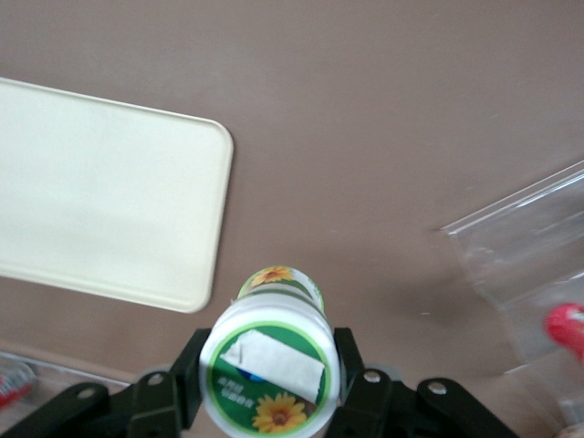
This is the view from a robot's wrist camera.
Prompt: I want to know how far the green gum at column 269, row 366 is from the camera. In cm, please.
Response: 12.9 cm

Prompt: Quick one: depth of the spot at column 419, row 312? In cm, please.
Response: 49.6 cm

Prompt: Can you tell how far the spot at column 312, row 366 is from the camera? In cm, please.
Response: 12.9 cm

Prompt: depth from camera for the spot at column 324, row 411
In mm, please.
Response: 131 mm

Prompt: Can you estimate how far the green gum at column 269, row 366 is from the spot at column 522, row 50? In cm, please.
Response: 49.9 cm

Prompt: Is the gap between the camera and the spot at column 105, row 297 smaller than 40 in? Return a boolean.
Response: True

